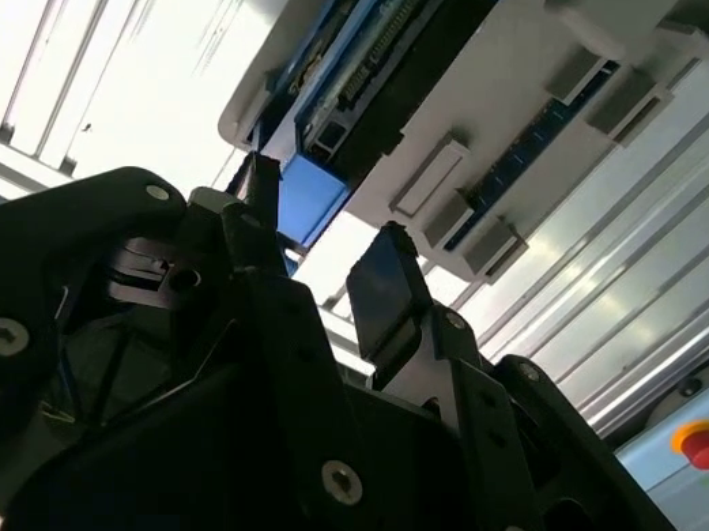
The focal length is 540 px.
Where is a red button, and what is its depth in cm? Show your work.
Pixel: (701, 447)
Edges: (702, 430), (702, 469)
Size in pixels = 469 - 430 = 39 px
Real size ≈ 2.8 cm
Distance from the camera = focal length · real size / size in pixels = 540 · 2.8 / 39 = 38.8 cm
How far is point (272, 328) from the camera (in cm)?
8.1
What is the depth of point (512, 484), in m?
0.076
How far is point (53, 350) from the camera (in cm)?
6.6
